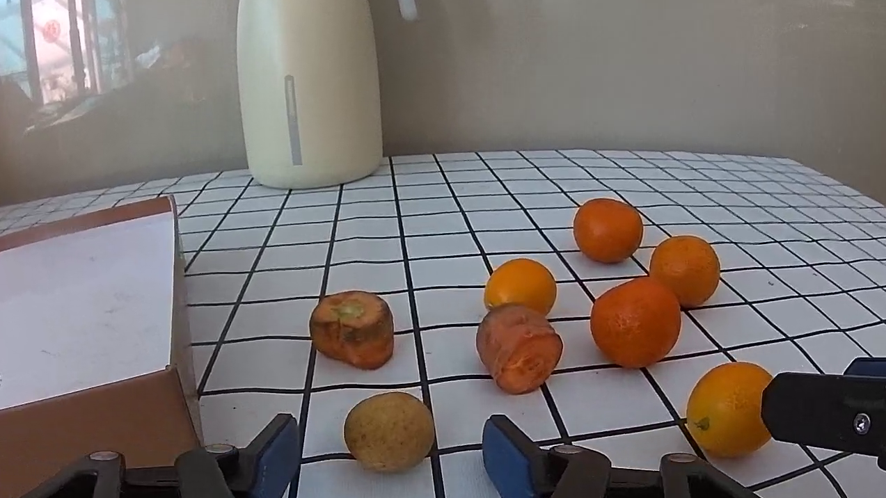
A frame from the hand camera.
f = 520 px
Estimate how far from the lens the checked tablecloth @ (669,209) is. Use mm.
376
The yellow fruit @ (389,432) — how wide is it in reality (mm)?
29
